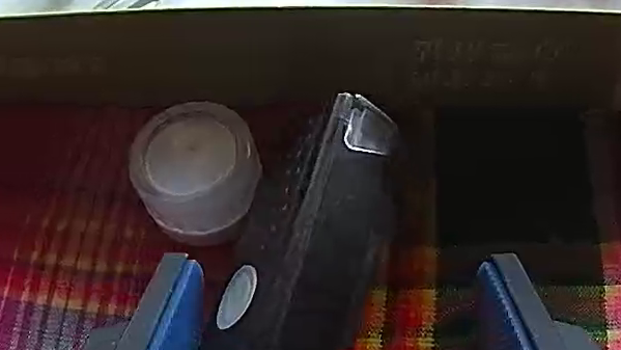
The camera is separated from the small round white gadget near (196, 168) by 12.7 centimeters.
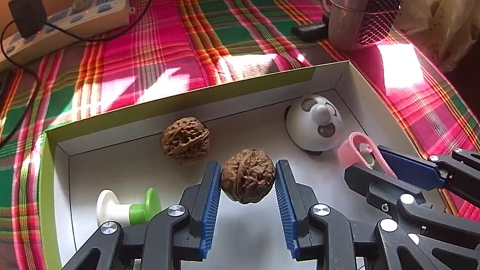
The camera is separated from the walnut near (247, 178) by 10.4 centimeters.
